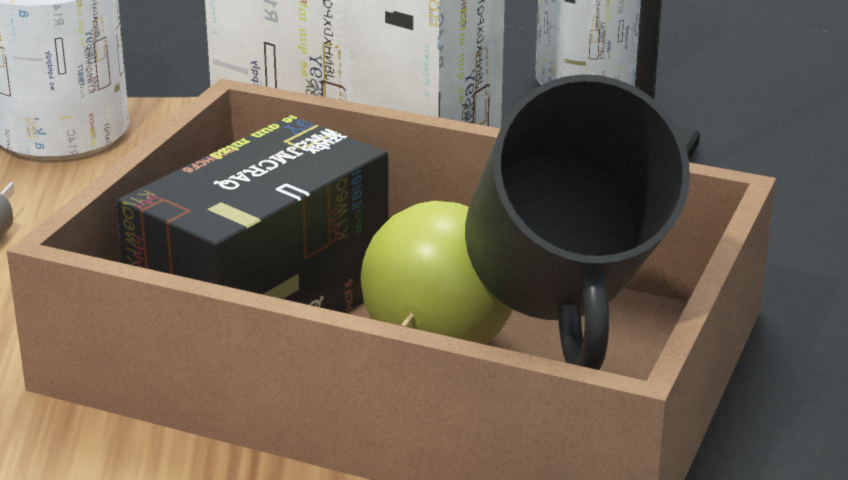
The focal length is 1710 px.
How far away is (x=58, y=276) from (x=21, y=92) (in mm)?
250

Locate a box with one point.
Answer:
(266, 216)

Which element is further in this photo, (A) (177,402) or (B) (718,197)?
(B) (718,197)

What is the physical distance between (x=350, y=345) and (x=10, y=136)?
0.368 meters

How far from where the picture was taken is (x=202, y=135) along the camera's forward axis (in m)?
0.888

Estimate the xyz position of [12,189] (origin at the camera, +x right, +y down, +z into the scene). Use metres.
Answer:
(-0.223, -0.027, 0.928)

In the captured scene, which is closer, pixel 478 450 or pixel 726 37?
pixel 478 450

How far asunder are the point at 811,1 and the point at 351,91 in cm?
40.1

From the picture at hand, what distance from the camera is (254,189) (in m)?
0.795

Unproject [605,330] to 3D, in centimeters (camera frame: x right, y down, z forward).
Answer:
(7.3, 3.6, 68.5)

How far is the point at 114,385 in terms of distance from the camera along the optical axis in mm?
769

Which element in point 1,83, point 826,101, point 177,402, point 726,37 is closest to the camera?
point 177,402

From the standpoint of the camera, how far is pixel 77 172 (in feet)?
3.229

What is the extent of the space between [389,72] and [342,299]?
0.176 m

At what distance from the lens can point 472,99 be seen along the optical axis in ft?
3.222

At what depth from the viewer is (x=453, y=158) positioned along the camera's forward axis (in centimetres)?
87.2

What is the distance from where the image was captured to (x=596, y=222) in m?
0.777

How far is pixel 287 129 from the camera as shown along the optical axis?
85.0 cm
